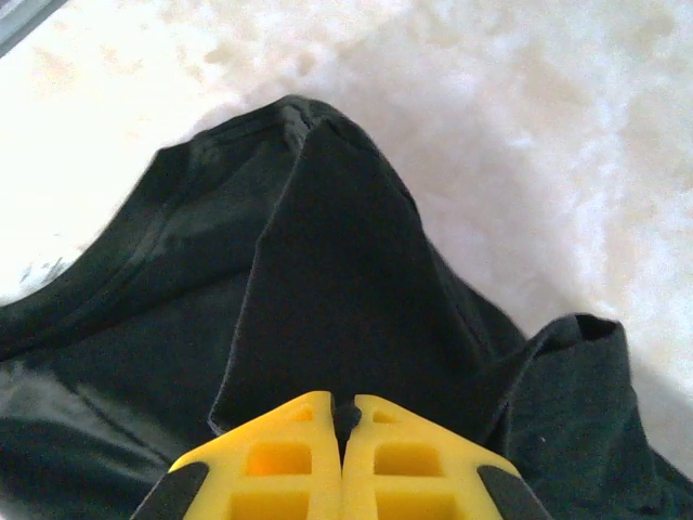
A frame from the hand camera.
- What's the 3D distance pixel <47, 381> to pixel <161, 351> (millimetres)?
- Approx. 53 mm.
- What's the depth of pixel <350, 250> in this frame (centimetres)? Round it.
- Approx. 20 cm.
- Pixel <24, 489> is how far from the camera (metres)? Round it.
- Approx. 0.21 m.
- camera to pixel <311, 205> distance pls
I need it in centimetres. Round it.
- Approx. 19 cm.
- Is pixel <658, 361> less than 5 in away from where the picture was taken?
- No.
